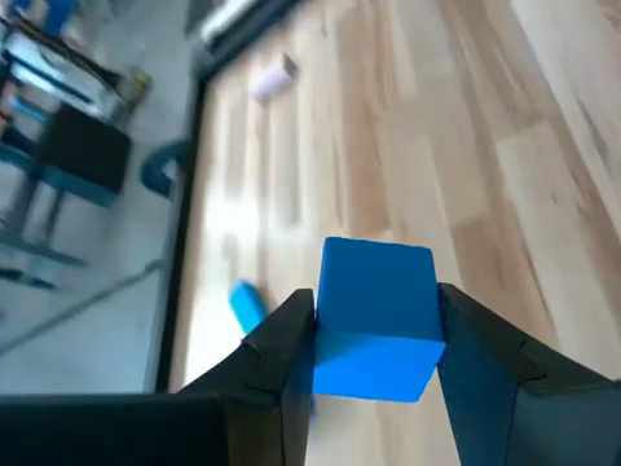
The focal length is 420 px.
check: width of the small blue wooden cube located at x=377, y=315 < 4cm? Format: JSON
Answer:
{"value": true}
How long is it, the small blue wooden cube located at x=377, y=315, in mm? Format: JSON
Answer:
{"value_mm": 39}
